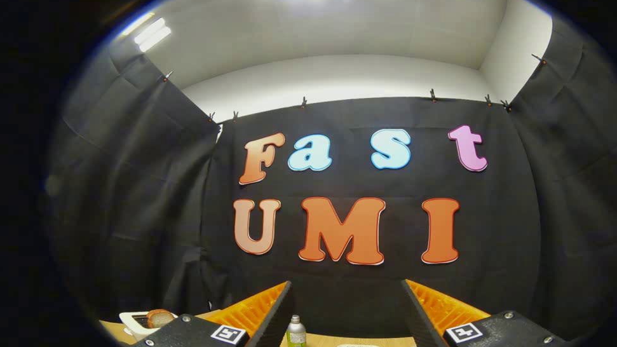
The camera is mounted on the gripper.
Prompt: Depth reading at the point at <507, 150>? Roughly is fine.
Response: Approximately 73 centimeters.

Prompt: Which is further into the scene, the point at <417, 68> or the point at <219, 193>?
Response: The point at <417, 68> sits farther back.

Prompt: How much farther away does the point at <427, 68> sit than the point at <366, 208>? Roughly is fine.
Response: Close to 98 centimeters.

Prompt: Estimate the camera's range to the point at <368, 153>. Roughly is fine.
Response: The camera is 101 centimeters from the point at <368, 153>.

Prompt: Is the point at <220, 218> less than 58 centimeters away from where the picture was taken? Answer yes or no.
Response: No.

